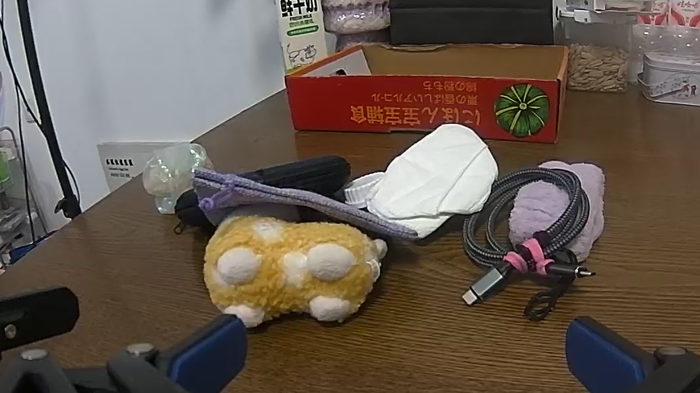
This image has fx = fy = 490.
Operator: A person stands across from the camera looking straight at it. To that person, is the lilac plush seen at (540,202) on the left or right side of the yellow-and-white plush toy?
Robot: left
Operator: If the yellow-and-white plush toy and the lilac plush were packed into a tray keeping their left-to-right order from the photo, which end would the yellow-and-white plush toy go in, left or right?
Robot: left
